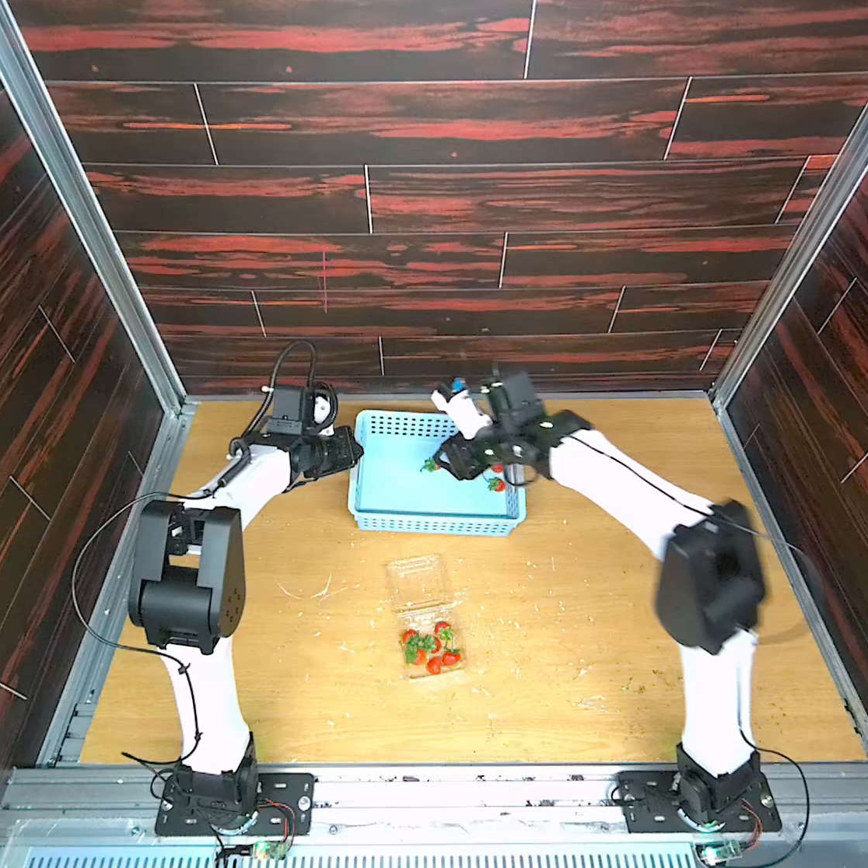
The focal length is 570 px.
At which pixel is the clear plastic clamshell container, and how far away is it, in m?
(435, 643), 0.876 m
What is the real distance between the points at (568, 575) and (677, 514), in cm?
45.4
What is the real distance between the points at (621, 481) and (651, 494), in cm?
3.5
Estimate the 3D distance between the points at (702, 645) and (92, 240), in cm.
105.7
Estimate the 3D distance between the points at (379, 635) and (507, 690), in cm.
21.1
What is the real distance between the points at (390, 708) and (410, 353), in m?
0.66
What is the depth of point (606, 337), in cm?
113.5
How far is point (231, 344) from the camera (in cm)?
114.4
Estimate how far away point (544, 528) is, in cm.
100.9
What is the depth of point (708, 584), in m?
0.54
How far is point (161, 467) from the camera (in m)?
1.16
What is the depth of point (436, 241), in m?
0.95
